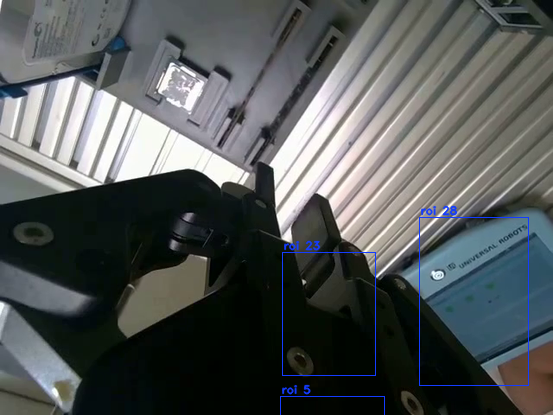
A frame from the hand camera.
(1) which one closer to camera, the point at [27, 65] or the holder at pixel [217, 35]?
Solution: The point at [27, 65]
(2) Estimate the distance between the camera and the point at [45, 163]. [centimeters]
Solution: 36.5 centimeters
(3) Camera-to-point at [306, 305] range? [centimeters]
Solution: 7.8 centimeters
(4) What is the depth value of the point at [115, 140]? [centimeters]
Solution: 35.1 centimeters
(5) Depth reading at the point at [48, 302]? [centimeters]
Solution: 6.3 centimeters
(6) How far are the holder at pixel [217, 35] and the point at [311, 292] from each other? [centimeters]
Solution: 25.3 centimeters
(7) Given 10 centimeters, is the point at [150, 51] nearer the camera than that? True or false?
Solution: False
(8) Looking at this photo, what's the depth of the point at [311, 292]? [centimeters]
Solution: 12.3 centimeters
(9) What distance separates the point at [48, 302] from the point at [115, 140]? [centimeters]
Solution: 32.4 centimeters
